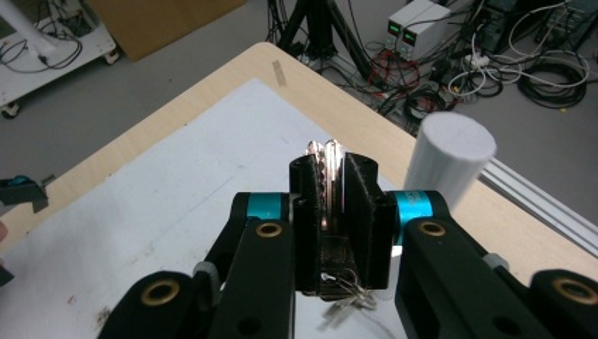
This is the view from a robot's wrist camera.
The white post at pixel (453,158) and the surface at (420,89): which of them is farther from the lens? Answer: surface at (420,89)
